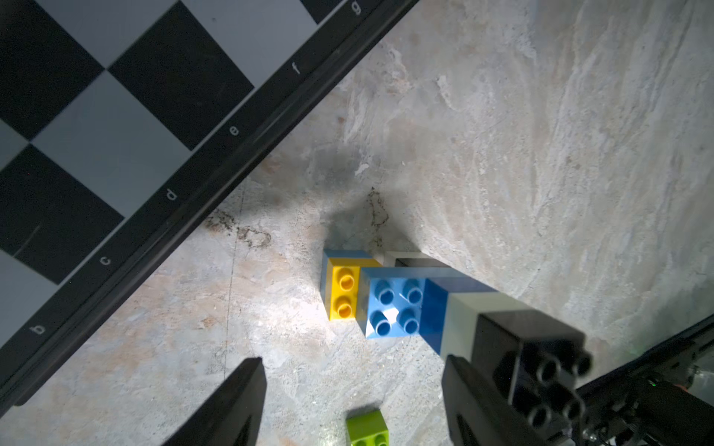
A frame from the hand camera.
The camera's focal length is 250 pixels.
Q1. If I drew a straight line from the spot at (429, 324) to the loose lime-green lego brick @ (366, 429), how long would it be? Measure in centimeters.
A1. 13.0 centimeters

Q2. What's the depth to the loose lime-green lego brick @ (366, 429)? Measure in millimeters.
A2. 203 millimeters

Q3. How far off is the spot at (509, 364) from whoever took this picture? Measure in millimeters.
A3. 90 millimeters

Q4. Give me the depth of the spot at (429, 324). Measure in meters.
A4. 0.132 meters

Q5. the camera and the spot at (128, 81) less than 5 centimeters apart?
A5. no

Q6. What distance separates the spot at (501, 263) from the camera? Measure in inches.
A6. 8.7 inches

